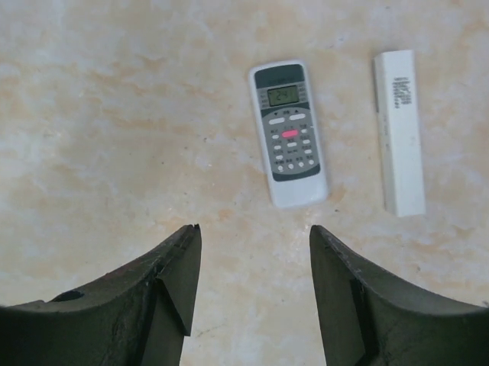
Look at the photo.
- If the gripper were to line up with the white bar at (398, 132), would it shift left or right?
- right
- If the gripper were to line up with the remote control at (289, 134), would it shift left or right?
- right
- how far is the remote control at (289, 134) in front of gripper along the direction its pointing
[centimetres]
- 14.9cm
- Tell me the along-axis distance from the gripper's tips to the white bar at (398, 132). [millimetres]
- 150mm
